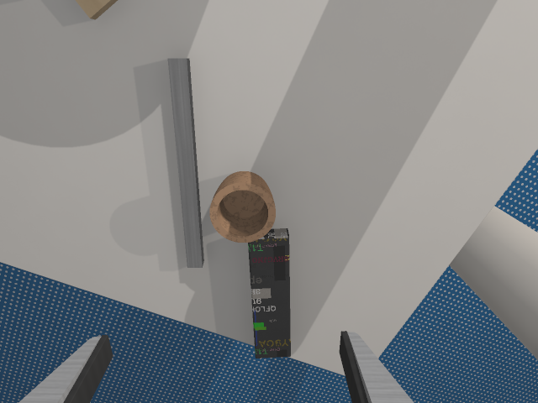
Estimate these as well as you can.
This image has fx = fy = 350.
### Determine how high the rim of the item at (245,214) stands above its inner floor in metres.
0.019

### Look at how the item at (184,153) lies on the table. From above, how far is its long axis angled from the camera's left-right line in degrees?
90

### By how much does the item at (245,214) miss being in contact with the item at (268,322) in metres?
0.005

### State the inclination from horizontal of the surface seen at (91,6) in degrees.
0

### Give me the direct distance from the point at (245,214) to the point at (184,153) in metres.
0.045

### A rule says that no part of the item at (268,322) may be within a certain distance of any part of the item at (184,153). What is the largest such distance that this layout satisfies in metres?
0.025

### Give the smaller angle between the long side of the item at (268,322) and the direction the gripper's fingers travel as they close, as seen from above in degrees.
89

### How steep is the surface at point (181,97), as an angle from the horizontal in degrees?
0

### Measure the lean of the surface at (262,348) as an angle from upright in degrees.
90

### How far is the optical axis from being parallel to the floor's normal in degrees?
22

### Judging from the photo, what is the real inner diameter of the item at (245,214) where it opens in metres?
0.024

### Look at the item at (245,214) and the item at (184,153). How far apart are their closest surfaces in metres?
0.009

